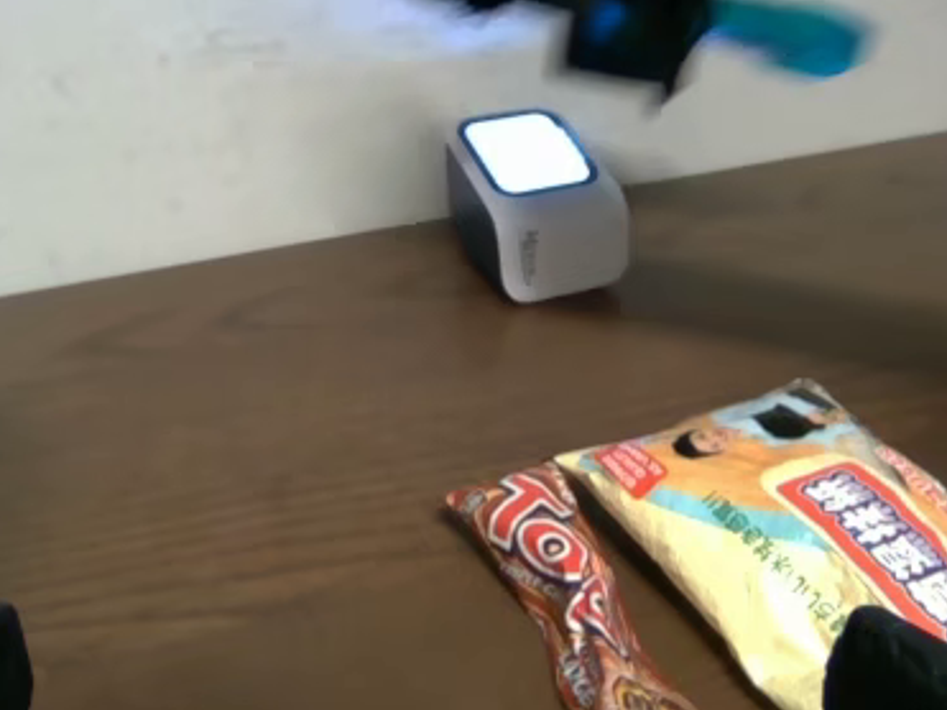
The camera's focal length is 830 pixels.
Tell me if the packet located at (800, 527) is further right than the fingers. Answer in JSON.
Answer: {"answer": true}
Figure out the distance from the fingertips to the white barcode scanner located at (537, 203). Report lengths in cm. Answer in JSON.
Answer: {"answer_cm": 42.6}
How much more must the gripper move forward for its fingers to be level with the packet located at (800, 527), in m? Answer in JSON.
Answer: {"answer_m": 0.158}
